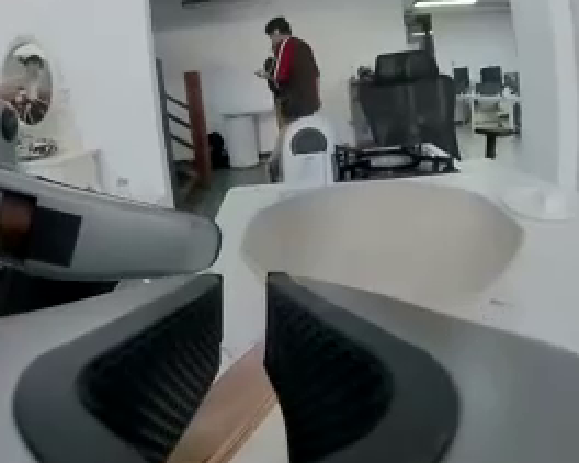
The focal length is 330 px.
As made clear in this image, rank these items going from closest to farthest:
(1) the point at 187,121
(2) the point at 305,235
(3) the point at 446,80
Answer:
(2) the point at 305,235 < (3) the point at 446,80 < (1) the point at 187,121

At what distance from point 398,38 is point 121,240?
4825 mm

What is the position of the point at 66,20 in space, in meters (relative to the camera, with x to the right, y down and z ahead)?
(-1.390, -1.224, 1.478)

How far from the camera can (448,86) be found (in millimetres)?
1529

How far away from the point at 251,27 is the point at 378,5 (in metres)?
1.783

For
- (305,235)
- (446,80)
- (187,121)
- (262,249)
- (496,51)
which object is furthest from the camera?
(496,51)

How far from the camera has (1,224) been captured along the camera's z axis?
9.4cm

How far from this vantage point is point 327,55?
12.926 feet

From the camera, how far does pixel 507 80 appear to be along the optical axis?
4.755m

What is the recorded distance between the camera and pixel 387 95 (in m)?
1.581

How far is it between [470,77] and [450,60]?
48.6cm

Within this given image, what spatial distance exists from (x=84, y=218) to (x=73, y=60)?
2.186 metres

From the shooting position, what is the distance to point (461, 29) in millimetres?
4656

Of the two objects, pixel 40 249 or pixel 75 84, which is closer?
pixel 40 249

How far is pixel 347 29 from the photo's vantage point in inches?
150.22

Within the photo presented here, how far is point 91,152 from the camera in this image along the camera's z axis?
5.818 feet

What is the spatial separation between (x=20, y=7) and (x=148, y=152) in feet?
4.452

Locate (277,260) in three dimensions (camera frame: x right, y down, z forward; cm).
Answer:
(-1.5, 3.7, 44.5)

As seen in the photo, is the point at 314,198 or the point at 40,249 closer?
the point at 40,249

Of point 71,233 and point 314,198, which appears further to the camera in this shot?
point 314,198

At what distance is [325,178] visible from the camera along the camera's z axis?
59.1cm

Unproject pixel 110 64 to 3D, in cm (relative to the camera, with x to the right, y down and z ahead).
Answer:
(-108.3, -95.3, 163.5)

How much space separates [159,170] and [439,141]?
1.596m
